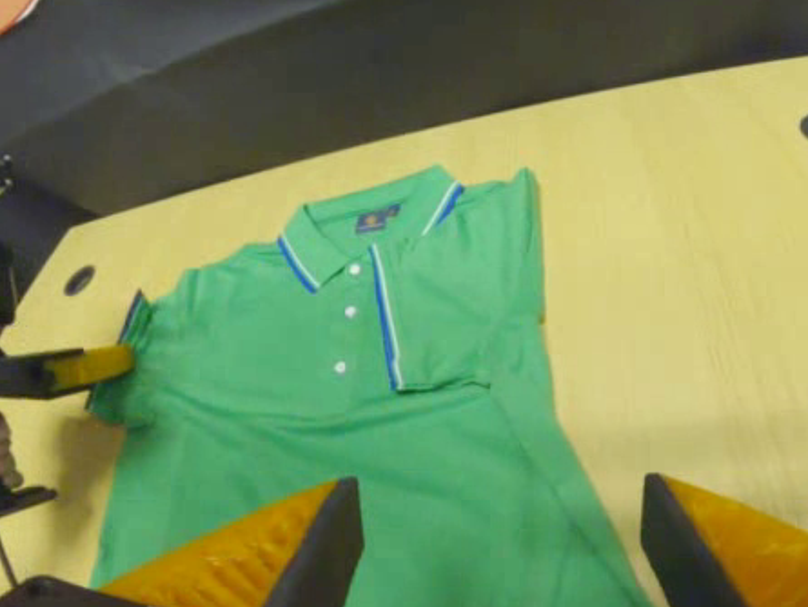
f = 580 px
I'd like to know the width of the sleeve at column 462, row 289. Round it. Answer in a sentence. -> The sleeve at column 462, row 289 has a width of 0.13 m.
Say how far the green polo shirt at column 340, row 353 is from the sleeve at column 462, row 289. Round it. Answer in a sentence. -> As the crow flies, the green polo shirt at column 340, row 353 to the sleeve at column 462, row 289 is 0.10 m.
